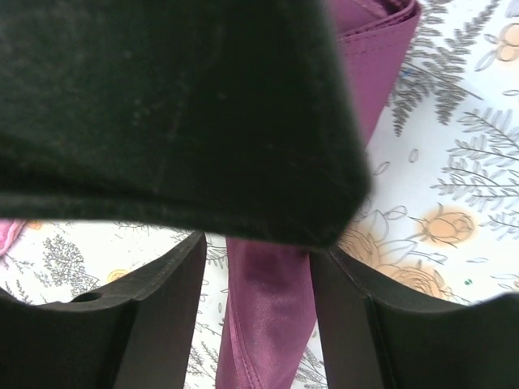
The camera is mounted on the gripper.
[INFO] the purple napkin at (269, 323) offset left or right: Right 0.7 centimeters.
